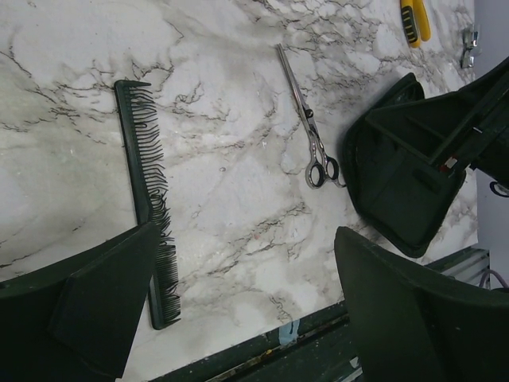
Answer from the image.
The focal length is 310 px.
**Left or right of the gripper: the comb at (147, 191)?**
left

**What advance is still needed to bring the fingertips level with the comb at (147, 191) in centimetres?**
5.9 cm

